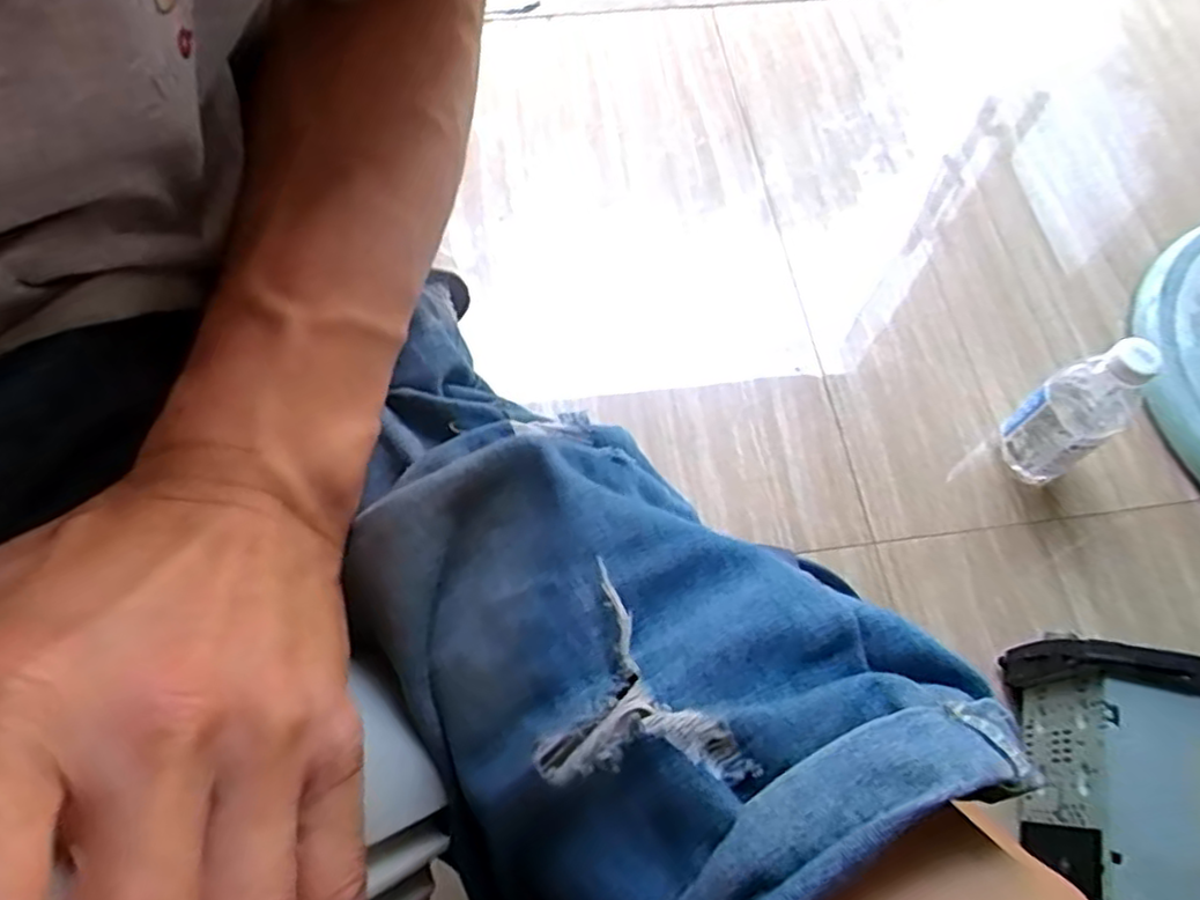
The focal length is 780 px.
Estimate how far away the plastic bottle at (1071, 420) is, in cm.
62.0
